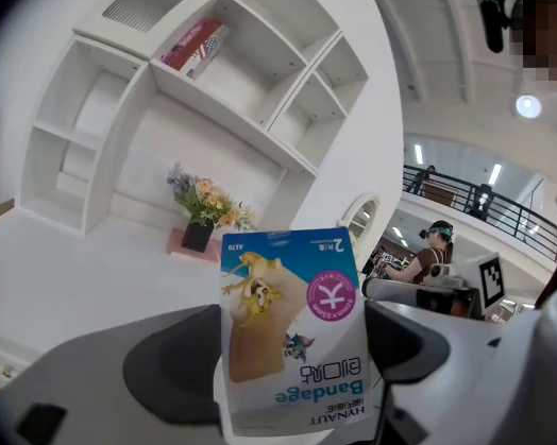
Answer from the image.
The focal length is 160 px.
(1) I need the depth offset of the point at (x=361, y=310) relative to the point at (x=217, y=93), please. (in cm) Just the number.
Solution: -47.5
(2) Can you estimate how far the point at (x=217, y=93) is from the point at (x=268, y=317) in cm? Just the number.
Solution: 79.2
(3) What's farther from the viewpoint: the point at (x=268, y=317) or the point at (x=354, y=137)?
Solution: point at (x=354, y=137)
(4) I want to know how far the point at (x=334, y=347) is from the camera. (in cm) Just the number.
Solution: 7.2
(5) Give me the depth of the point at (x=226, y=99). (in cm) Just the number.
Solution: 58.2
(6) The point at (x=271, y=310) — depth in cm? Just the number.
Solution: 8.5
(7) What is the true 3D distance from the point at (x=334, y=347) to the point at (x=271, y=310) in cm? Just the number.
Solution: 4.2
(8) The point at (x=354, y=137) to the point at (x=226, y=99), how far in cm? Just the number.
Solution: 89.8
